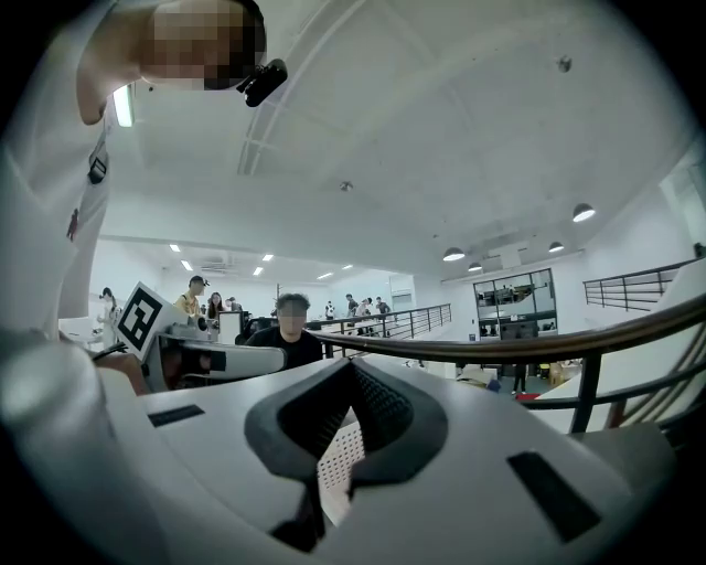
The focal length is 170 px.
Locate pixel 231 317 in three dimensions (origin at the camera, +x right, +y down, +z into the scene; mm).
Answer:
(-1414, 436, 1637)

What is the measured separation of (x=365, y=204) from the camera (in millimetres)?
3342

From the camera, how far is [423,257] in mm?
4937

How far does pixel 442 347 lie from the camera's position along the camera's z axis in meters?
0.57

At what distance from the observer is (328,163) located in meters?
2.33

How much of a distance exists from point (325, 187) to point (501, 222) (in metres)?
4.39

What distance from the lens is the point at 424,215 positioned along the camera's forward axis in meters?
3.54

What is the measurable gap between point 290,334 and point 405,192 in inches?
124.51

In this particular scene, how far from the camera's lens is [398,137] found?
188.6 centimetres

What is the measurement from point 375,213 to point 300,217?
1.80m

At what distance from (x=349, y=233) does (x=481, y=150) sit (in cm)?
279.9

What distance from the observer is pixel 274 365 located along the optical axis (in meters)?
0.15

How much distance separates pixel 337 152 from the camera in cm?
214.4

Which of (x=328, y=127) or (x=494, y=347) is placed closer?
(x=494, y=347)

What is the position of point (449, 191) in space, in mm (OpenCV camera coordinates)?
(1881, -1730, 2771)

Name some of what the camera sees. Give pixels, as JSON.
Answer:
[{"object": "basket", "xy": [339, 458]}]

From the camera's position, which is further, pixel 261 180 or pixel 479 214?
pixel 479 214

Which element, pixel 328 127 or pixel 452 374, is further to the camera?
pixel 452 374
